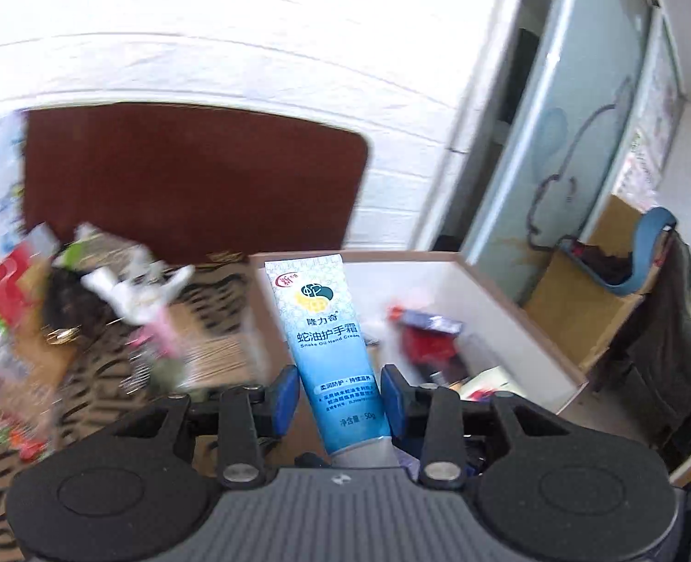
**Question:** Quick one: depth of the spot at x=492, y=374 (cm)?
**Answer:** 36.2 cm.

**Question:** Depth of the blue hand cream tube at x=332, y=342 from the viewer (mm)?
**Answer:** 145 mm.

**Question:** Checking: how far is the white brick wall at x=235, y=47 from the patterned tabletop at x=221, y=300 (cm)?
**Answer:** 33.7 cm.

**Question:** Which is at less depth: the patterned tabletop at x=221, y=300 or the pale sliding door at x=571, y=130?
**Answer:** The patterned tabletop.

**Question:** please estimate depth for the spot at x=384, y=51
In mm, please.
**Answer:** 446 mm.

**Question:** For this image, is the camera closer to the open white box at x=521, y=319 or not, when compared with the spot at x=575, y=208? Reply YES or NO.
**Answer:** YES.

